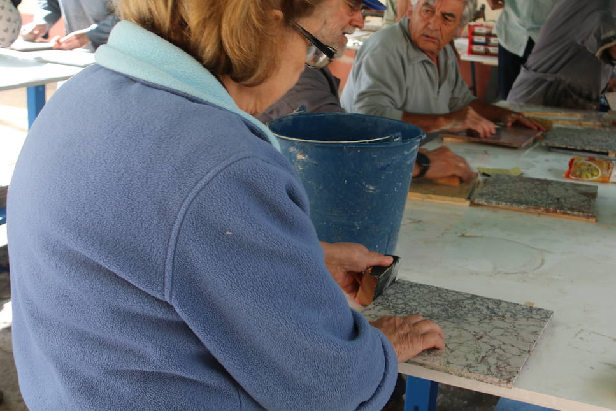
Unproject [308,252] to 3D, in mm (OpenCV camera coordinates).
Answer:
(1, 55, 824)

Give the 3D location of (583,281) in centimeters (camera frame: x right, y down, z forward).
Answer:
(57, 16, 145)

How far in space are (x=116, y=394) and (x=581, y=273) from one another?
1.03 m

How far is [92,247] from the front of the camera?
79 centimetres

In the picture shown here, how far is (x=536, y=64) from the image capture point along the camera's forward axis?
3.41 meters

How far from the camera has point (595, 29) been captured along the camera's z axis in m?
2.92

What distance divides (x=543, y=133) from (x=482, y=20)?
4.23m

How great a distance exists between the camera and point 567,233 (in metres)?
1.71

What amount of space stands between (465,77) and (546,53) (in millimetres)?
3376

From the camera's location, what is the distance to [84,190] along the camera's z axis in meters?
0.79

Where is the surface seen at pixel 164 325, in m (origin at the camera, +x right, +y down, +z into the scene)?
(-0.16, 0.14, 0.82)

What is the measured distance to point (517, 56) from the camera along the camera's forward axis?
17.0 feet

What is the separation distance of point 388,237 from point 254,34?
0.68m

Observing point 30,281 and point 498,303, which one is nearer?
point 30,281

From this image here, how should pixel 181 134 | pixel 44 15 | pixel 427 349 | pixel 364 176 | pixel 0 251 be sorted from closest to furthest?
1. pixel 181 134
2. pixel 427 349
3. pixel 364 176
4. pixel 0 251
5. pixel 44 15

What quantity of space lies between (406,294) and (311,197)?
269mm

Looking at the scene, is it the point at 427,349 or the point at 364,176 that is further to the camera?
the point at 364,176

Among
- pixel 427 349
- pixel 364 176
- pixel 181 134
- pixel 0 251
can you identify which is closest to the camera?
pixel 181 134

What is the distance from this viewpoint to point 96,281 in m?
0.81

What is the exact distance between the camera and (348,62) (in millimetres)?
6171

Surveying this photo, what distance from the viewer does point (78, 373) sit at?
0.87 m

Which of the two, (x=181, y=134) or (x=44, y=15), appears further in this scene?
(x=44, y=15)

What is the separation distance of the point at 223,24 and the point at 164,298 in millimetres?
339
